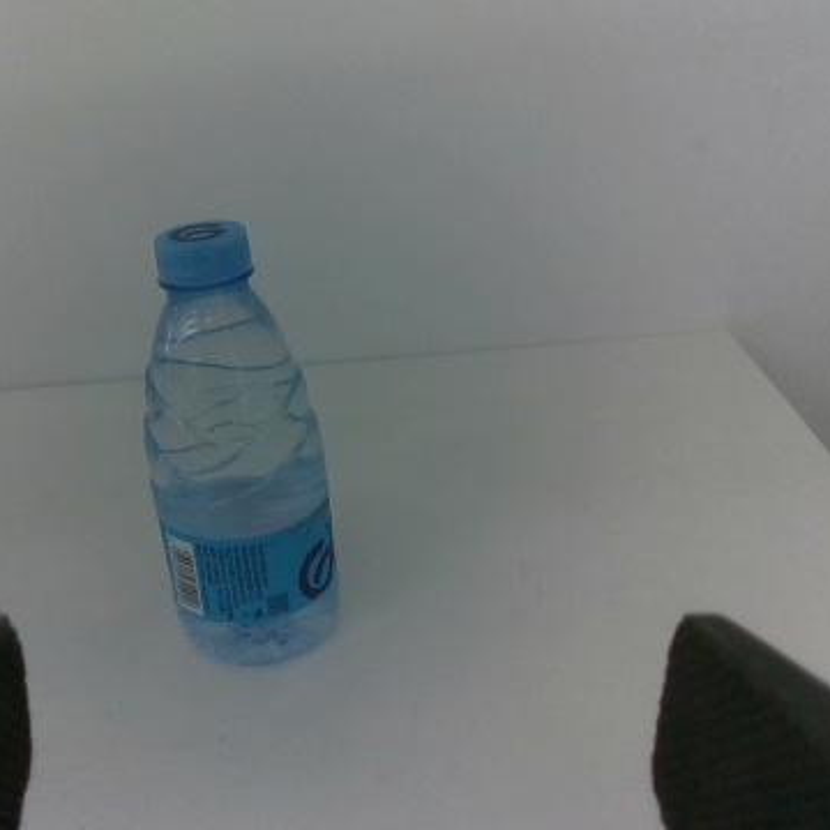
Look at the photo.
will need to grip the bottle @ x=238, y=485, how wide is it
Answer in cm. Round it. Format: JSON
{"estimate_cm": 6}
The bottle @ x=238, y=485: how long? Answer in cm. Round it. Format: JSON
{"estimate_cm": 16}
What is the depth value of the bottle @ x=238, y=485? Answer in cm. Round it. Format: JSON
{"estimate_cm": 36}
